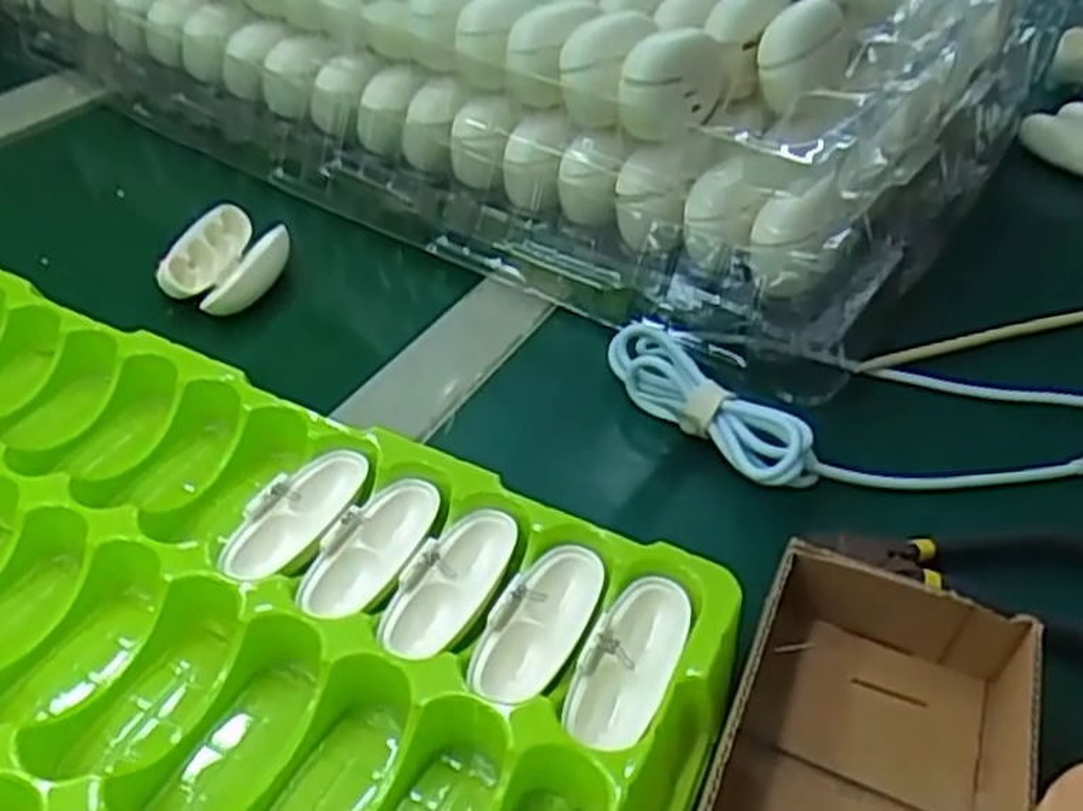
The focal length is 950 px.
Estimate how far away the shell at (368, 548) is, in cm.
32.3
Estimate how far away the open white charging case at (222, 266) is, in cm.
45.5
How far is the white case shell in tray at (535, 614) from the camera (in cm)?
30.2
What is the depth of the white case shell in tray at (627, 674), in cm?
29.6
